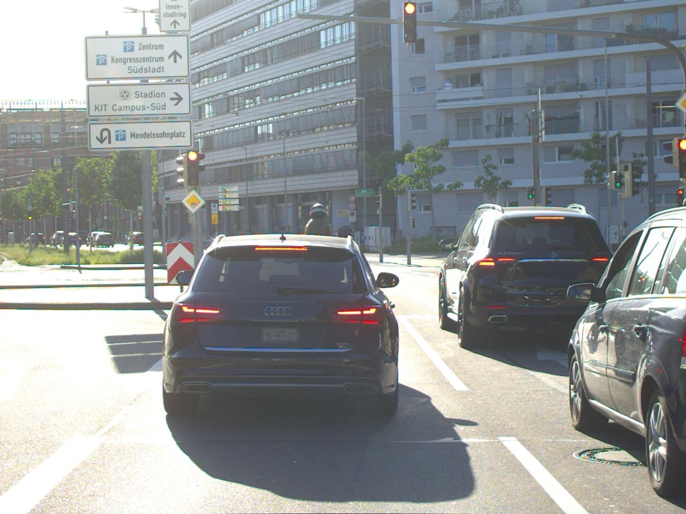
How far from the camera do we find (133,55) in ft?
91.3

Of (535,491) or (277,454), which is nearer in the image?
(535,491)

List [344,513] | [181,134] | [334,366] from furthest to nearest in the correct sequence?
[181,134] > [334,366] > [344,513]

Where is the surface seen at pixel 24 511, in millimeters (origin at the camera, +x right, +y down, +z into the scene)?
(-1703, 1354, 7850)

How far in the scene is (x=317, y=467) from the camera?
9.18m

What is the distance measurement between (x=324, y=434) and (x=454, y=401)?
7.75ft

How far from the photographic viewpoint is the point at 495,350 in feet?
58.3

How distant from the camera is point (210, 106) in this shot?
27832 mm

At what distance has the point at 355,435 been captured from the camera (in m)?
10.7

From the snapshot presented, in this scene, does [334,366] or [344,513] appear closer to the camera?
[344,513]

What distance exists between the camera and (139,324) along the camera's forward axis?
22.1 meters

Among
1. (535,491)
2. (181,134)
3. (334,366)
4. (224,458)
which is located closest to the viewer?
(535,491)

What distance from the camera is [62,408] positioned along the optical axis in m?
12.1

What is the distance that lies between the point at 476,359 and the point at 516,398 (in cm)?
370

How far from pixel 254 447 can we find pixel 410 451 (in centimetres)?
107

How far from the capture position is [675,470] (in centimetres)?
813

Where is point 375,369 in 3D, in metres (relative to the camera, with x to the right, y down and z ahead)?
(0.24, 0.81, 10.66)

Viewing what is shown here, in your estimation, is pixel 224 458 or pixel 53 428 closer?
pixel 224 458

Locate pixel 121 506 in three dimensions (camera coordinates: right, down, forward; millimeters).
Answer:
(-1198, 1339, 7946)

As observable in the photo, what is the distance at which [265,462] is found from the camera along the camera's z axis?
939 centimetres

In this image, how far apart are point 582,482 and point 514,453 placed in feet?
3.91

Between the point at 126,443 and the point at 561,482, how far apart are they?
3.15 metres

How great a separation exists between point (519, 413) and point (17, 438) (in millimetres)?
3994
